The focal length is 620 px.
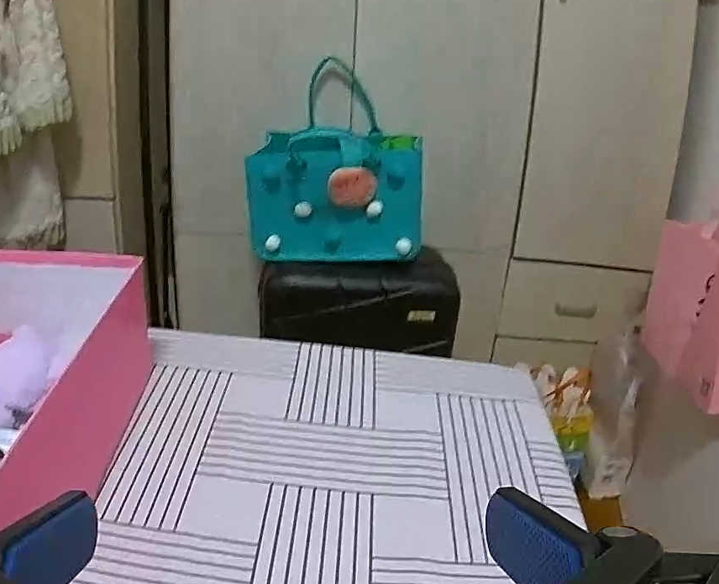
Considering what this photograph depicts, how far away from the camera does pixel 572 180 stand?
1210mm

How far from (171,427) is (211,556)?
5.36 inches

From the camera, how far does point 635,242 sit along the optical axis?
4.146 ft

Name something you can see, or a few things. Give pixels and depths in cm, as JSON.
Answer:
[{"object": "striped table", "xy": [341, 488], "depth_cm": 41.7}, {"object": "teal bag", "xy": [332, 202], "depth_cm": 104.6}, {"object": "purple plush", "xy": [13, 375], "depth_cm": 41.1}, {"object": "pink bag", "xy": [710, 320], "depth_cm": 89.8}, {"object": "pink box", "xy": [97, 411], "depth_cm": 37.6}, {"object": "black suitcase", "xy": [357, 298], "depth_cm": 106.4}]

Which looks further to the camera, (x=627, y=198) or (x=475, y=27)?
(x=627, y=198)

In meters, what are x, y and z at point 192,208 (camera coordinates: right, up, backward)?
(-0.330, 0.171, -1.219)

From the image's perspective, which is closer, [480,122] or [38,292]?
[38,292]

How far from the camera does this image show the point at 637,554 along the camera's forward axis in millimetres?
87

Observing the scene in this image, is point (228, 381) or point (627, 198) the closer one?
point (228, 381)

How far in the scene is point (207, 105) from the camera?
1.14m

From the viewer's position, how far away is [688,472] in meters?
1.01

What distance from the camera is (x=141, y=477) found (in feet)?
1.32

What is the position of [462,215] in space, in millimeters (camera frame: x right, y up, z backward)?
(207, 155, -1243)

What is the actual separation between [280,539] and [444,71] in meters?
0.97

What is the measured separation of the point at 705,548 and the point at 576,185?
73.3cm

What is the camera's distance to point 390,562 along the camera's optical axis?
36.0 cm

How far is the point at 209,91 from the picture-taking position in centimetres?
112.5

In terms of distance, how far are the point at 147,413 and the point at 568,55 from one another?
1.02 meters
